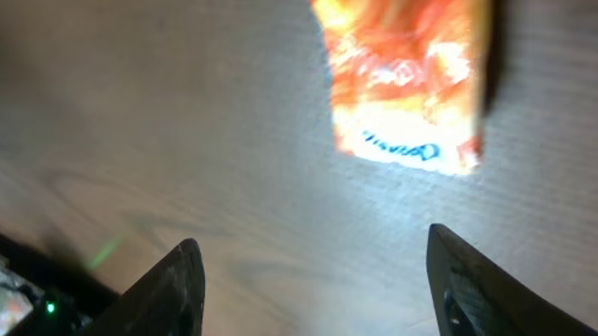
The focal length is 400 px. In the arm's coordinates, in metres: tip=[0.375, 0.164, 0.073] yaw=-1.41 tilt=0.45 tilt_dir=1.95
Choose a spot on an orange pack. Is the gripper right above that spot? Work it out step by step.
Orange pack: at (402, 0)
Spot straight below the gripper: (370, 149)
Error right in the image ≈ 0.005 m
Error up in the image ≈ 0.052 m
Image right, in the arm's axes = (cos(yaw), sin(yaw)) = (cos(-1.41), sin(-1.41)) = (0.160, -0.987)
Image up, in the arm's axes = (-sin(yaw), cos(yaw)) = (0.987, 0.160)
Move = error right × image right + error up × image up = 0.005 × (0.160, -0.987) + 0.052 × (0.987, 0.160) = (0.052, 0.003) m
New position = tip + move = (0.375, 0.164) + (0.052, 0.003) = (0.427, 0.167) m
Distance to move = √(0.052² + 0.003²) = 0.052 m
Lined up (within 0.02 m)? 0.052 ≥ 0.02, so no
